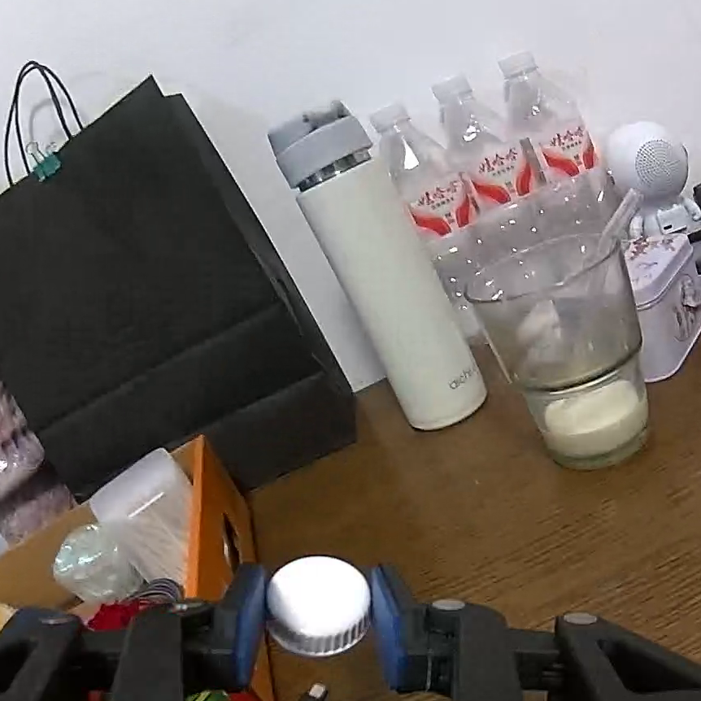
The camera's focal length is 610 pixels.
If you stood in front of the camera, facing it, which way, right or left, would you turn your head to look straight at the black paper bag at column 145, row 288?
Right.
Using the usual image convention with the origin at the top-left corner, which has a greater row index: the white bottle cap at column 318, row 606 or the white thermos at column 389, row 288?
The white bottle cap.
